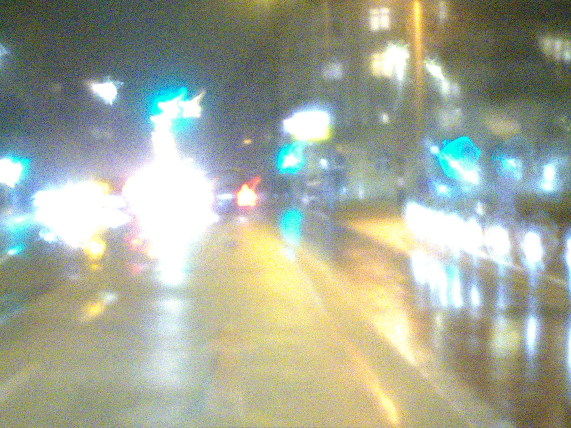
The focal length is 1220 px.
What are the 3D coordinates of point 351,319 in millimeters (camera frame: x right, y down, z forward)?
(664, 1059, 12351)

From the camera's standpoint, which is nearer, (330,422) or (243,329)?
(330,422)

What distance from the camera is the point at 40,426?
23.2 ft

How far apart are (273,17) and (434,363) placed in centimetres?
4887

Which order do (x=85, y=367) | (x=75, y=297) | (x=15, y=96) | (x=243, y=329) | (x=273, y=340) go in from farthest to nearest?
(x=15, y=96), (x=75, y=297), (x=243, y=329), (x=273, y=340), (x=85, y=367)

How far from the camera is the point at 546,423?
716cm

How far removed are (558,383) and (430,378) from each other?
34.4 inches

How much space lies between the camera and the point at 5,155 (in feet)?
217

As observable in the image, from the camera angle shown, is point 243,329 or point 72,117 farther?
point 72,117

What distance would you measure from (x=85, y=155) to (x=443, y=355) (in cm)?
5850

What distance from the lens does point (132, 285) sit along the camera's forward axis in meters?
15.5

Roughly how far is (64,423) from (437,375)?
304cm

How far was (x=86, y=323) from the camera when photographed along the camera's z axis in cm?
1164

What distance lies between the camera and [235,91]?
6395 centimetres

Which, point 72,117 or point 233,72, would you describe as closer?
point 233,72

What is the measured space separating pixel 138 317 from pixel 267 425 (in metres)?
5.25

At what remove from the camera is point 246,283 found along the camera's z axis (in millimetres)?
15856

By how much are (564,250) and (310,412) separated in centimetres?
827

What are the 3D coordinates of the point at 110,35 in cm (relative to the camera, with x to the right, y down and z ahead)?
(-921, -930, 6407)

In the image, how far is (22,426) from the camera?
7124 millimetres

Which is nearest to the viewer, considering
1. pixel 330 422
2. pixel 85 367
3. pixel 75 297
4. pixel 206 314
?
pixel 330 422

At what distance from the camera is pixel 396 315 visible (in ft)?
40.6

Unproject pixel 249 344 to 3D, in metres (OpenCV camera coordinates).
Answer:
(-0.31, 1.11, 10.41)
